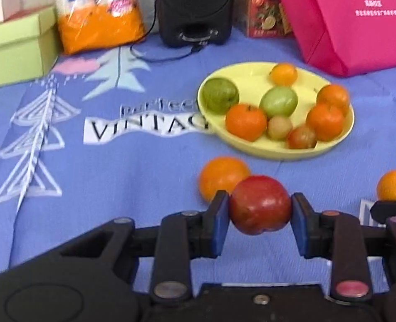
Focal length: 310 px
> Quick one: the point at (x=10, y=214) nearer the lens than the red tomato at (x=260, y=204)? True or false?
False.
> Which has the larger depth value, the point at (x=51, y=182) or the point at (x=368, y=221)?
The point at (x=51, y=182).
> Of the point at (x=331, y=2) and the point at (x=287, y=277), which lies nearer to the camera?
The point at (x=287, y=277).
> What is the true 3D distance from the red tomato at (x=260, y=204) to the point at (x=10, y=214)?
Roughly 8.7 inches.
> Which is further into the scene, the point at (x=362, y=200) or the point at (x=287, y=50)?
The point at (x=287, y=50).
